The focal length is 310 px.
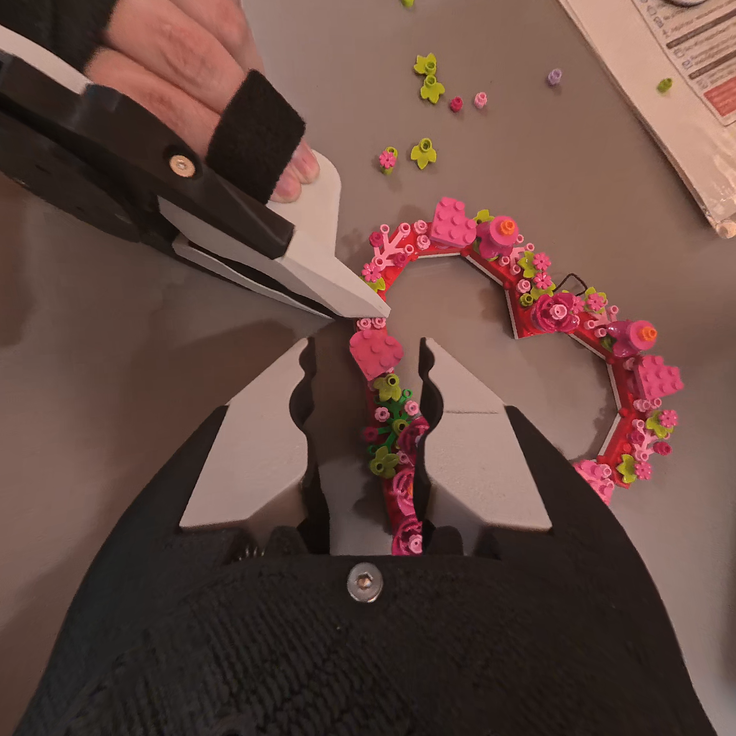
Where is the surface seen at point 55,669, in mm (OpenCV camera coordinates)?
(-45, 44, 45)

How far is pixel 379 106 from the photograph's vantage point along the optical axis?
0.622 feet

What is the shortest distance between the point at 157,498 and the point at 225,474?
1.4cm

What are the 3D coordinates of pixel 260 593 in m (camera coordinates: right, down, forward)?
(-0.017, 0.036, 0.049)

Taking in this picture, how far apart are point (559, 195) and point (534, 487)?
0.204 meters

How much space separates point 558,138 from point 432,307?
142 mm

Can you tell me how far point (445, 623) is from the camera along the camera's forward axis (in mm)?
45

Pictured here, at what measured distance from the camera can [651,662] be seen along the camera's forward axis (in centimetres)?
4.5

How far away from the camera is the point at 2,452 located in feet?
0.506

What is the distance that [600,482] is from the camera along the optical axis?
0.542 ft

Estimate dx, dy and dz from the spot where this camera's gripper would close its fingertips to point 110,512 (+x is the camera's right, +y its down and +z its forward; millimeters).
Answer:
(-130, 87, 4)

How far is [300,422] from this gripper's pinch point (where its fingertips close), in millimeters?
63

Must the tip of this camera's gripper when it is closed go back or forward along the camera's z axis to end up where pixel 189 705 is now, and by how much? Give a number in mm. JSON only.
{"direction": "back", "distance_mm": 115}

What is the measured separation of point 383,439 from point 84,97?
155 mm

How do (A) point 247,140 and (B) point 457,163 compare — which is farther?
(B) point 457,163

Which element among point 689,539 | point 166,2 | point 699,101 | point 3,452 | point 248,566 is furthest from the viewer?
point 699,101

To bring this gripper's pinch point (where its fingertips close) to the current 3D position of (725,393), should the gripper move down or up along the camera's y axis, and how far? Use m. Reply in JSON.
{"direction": "down", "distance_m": 0.030}

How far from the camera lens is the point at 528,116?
0.199 metres

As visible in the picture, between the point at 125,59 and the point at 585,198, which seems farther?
the point at 585,198

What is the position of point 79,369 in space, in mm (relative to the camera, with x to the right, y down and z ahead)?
(-150, 1, 161)

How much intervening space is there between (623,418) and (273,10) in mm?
323

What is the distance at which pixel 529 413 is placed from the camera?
18.3cm

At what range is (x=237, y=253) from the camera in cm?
11.5

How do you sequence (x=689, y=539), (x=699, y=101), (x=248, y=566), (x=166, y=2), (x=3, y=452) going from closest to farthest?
(x=248, y=566) < (x=166, y=2) < (x=3, y=452) < (x=689, y=539) < (x=699, y=101)

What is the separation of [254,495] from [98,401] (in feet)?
0.487

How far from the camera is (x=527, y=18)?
204 millimetres
